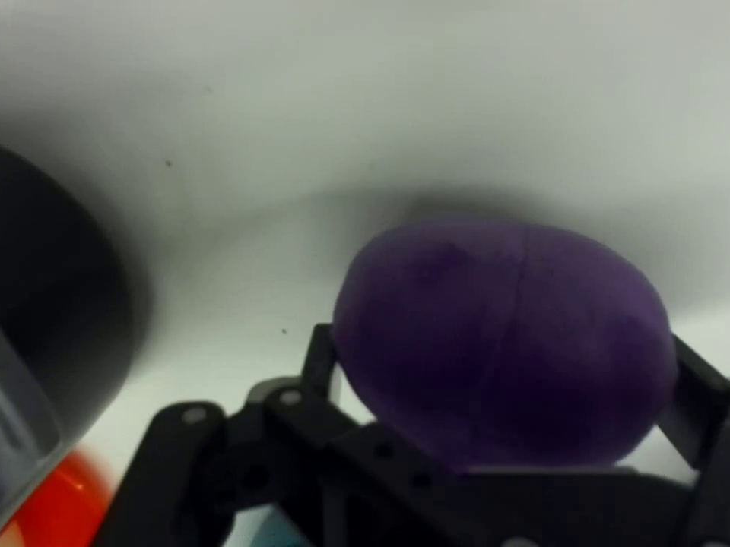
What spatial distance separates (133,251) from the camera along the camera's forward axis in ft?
0.619

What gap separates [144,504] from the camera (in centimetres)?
8.7

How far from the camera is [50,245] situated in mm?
153

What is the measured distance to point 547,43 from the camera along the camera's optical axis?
0.490 ft

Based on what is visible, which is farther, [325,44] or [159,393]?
[159,393]

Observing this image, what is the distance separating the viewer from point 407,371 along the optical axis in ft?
0.415

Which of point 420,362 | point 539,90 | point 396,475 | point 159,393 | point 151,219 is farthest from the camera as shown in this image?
point 159,393

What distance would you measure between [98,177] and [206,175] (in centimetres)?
3.5

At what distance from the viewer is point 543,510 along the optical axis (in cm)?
8.7

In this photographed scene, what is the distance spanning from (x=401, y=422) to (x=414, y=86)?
92 mm

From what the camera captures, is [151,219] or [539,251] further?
[151,219]

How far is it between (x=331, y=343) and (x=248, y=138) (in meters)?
0.070

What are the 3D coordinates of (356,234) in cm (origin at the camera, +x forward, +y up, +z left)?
(17.8, 1.3, 0.3)

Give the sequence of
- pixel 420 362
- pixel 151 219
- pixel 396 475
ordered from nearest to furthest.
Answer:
pixel 396 475, pixel 420 362, pixel 151 219

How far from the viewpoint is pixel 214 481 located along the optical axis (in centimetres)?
10.8

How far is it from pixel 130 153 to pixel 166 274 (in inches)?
1.64

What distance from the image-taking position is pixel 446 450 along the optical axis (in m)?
0.126

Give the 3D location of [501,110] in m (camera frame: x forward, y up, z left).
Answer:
(0.158, 0.046, -0.039)

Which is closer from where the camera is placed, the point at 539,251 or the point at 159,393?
the point at 539,251

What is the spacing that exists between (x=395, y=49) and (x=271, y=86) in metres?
0.037

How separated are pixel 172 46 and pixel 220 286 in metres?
0.076

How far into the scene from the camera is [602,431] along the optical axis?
12.0 centimetres

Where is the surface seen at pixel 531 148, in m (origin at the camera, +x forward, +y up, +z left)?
(0.161, 0.036, -0.048)
